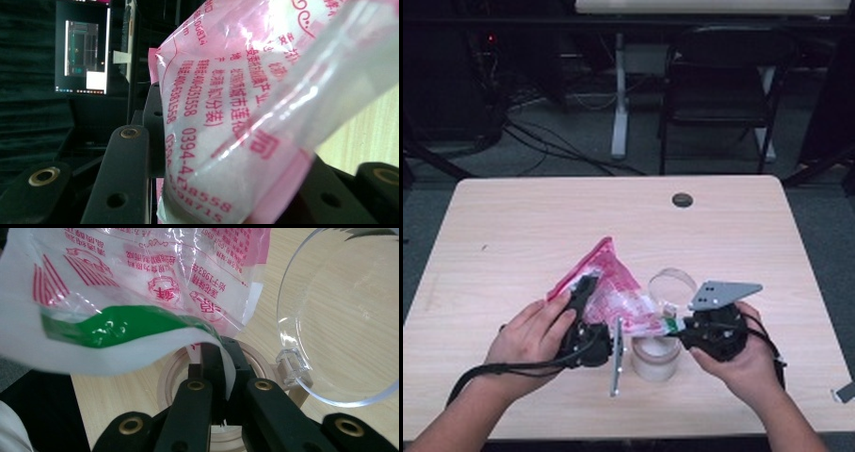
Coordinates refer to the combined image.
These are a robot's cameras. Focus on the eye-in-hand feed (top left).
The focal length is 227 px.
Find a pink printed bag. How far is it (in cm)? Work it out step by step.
Location: (248, 103)
Edge pixels: (161, 99), (375, 99)
Size in pixels = 375 - 161 = 214 px
Actual size ~ 6.9 cm
Distance from the camera = focal length * actual size / size in pixels = 227 * 6.9 / 214 = 7.3 cm
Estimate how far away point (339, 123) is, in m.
0.06
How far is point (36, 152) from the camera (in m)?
2.07
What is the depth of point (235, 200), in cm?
6.2
